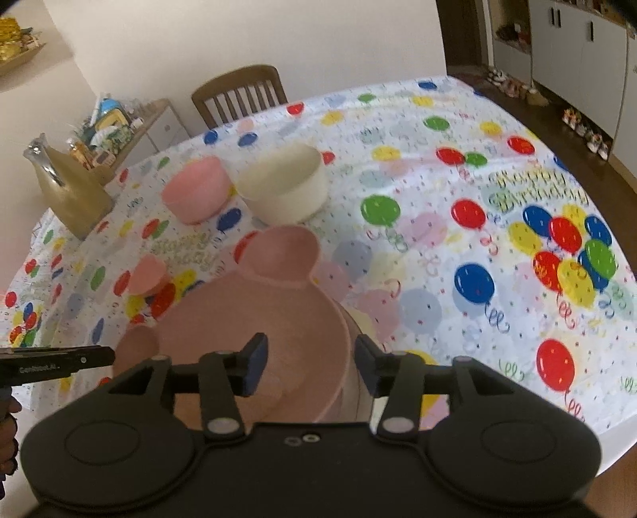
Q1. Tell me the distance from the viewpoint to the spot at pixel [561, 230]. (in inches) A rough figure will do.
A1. 10

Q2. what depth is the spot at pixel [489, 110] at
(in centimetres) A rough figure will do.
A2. 41

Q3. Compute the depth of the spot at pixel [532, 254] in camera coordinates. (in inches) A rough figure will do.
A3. 10

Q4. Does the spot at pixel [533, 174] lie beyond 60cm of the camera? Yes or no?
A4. no

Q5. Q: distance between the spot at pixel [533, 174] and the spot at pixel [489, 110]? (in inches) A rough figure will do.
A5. 8

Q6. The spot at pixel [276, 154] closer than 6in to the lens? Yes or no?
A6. no

